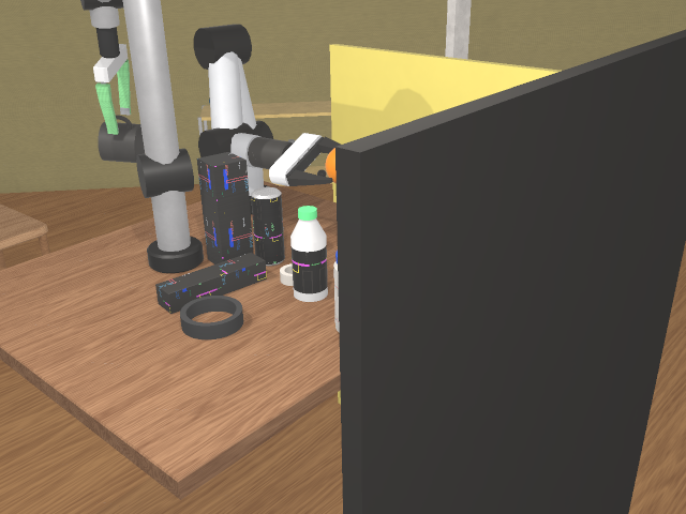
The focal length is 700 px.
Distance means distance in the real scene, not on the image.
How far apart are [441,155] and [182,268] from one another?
2.734 feet

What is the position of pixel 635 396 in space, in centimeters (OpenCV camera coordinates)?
(46.1, 22.1, 111.2)

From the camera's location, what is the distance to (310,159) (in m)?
1.308

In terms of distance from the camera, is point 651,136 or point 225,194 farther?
point 225,194

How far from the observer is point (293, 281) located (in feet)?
3.778

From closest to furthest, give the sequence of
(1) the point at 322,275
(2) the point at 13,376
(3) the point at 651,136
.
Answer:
(3) the point at 651,136 < (1) the point at 322,275 < (2) the point at 13,376

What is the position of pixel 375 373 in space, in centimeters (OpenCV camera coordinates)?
(2.3, 8.3, 50.5)

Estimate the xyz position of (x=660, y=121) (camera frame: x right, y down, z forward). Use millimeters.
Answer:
(377, -161, 836)

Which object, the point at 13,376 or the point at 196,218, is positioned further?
the point at 13,376

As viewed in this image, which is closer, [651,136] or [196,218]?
[651,136]

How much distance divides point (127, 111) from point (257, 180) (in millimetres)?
420

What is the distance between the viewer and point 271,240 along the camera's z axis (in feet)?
4.077

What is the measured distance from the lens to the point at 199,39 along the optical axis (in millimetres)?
1411

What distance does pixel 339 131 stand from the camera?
184.1 centimetres

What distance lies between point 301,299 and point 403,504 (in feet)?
1.899

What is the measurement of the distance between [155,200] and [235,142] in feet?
0.716

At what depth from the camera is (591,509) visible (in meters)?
1.095

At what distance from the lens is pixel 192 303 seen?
1095mm

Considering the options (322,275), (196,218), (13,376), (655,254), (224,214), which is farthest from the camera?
(13,376)

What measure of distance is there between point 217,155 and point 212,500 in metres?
1.046

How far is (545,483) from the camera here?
2.887 ft

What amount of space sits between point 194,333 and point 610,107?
64.9cm

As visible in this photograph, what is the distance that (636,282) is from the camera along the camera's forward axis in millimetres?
942
